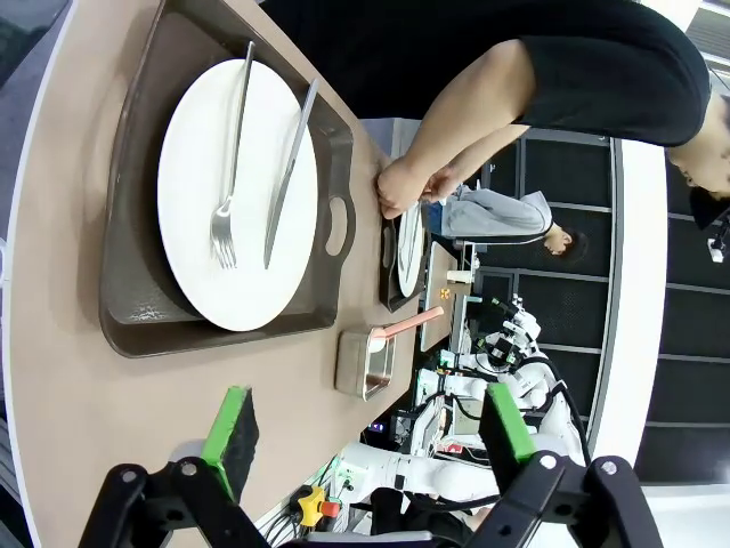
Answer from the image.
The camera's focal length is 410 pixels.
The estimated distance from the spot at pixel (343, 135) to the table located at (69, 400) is 479 mm.
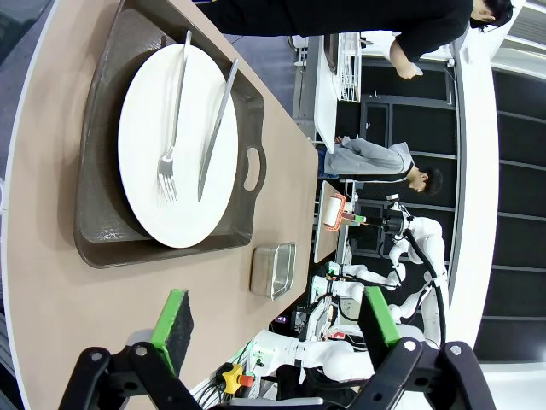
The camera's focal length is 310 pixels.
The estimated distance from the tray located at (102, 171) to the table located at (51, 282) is 119 mm.
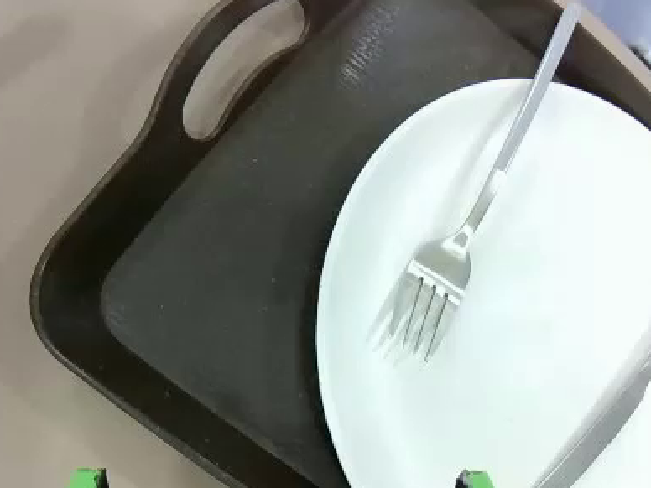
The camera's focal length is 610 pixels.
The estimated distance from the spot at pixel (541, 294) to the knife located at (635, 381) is 69 mm.
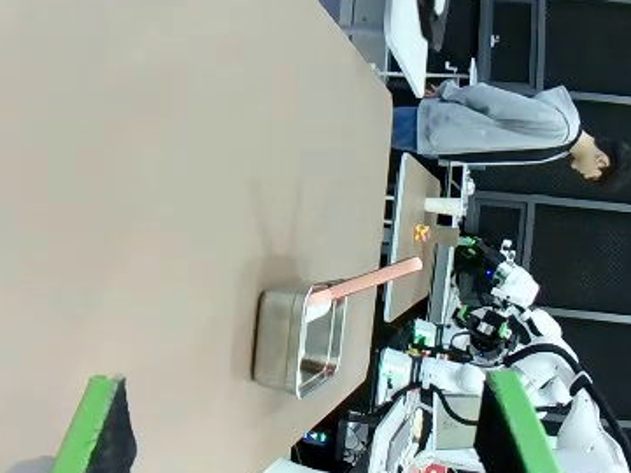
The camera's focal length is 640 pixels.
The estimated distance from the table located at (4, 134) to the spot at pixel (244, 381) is 418 mm.
